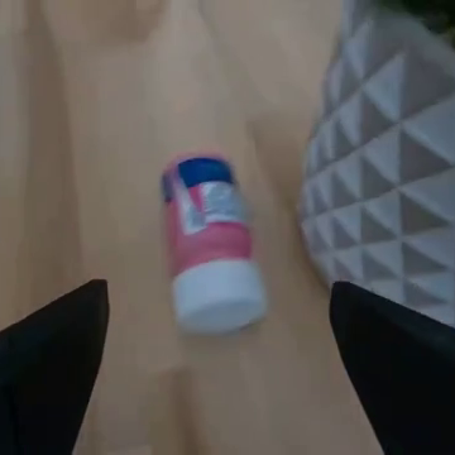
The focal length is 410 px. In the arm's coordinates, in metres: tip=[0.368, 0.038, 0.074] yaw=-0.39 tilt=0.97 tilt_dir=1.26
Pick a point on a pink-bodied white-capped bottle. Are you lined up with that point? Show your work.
Pink-bodied white-capped bottle: pixel (220, 296)
Spot straight below the gripper: (239, 385)
Offset right in the image ~ -0.004 m
Offset up in the image ~ 0.024 m
Image right, in the arm's axes = (cos(yaw), sin(yaw)) = (cos(-0.39), sin(-0.39)) = (0.925, -0.380)
Image up, in the arm's axes = (-sin(yaw), cos(yaw)) = (0.380, 0.925)
Move = offset right * image right + offset up * image up = -0.004 * (0.925, -0.380) + 0.024 * (0.380, 0.925) = (0.005, 0.024) m
Goal = tip + move = (0.368, 0.038) + (0.005, 0.024) = (0.373, 0.062) m
Length of the move = sqrt(0.005**2 + 0.024**2) = 0.025 m
Lined up (within 0.02 m)? 0.025 >= 0.02, so no
